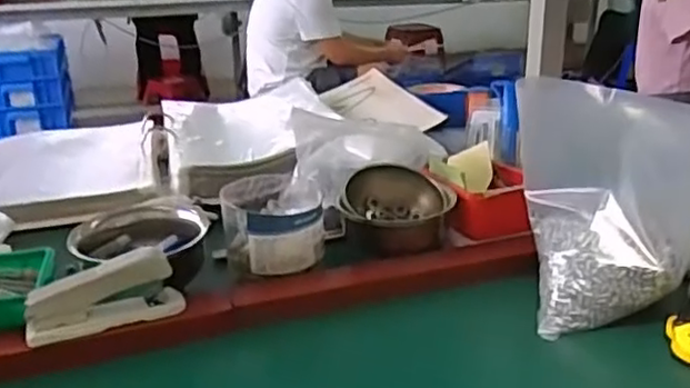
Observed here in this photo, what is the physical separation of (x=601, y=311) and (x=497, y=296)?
0.124 metres

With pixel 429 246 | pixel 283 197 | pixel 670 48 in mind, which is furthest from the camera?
pixel 670 48

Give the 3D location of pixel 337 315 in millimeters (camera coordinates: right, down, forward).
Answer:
(-7, 121, 710)

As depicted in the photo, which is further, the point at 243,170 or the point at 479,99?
the point at 479,99

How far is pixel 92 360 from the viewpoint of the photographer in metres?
0.609

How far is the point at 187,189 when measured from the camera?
914 mm

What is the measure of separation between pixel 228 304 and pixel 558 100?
351 millimetres

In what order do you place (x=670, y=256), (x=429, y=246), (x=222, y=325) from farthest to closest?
(x=429, y=246) > (x=222, y=325) > (x=670, y=256)

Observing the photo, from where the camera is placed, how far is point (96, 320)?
0.611 metres

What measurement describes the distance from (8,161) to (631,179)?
2.641ft

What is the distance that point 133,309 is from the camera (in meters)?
0.625

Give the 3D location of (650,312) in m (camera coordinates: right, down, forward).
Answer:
(0.287, 0.111, 0.652)

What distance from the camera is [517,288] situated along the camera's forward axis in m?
0.708

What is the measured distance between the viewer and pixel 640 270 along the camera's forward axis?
0.598 m

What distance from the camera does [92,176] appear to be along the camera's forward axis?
1027mm

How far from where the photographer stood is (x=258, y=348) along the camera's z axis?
68.3 centimetres

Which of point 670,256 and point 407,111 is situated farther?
point 407,111

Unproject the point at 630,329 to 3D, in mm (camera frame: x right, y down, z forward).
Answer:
(272, 129, 664)

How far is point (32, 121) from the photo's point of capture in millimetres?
2711

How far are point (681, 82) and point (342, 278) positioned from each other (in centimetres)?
116.6

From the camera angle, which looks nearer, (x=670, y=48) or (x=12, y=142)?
(x=12, y=142)

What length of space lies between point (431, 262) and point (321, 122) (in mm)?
194

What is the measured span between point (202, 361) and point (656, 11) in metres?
1.292
